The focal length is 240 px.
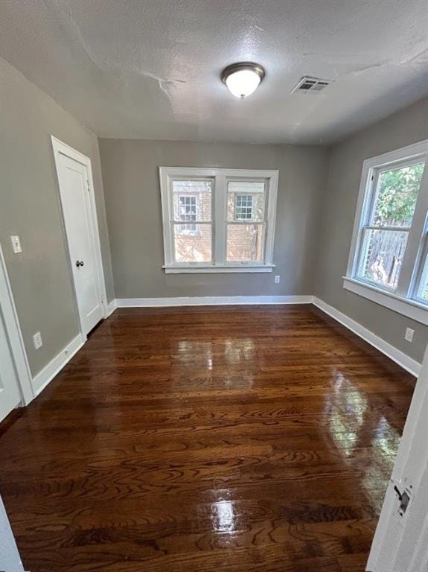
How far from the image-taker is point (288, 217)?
12.5 feet

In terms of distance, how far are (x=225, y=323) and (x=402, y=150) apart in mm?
2690

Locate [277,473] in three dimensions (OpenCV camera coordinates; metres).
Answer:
(0.36, 1.06, 1.38)

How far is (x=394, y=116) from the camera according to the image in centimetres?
246

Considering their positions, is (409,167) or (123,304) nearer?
(409,167)

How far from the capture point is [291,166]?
3.63 m

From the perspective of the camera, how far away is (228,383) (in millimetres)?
2127

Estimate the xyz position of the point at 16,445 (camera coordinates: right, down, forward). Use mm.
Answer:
(-1253, 1006, 1538)

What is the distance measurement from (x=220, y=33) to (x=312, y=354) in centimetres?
271

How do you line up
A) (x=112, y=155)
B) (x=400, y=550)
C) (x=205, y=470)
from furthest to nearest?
(x=112, y=155) → (x=205, y=470) → (x=400, y=550)

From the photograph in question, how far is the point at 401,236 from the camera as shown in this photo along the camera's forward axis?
250 cm

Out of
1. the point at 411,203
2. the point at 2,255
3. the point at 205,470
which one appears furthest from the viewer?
the point at 411,203

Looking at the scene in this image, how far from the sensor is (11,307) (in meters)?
1.75

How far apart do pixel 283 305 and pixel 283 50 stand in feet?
10.5

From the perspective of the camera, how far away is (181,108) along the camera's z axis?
2.41m

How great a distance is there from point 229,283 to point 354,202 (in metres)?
2.07

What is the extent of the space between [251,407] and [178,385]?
0.65 metres

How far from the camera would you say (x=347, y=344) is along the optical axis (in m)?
2.81

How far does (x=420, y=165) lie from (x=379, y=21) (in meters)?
1.44

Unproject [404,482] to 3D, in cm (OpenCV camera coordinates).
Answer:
(39, 40, 49)

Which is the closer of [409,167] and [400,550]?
[400,550]

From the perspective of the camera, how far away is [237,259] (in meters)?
3.97
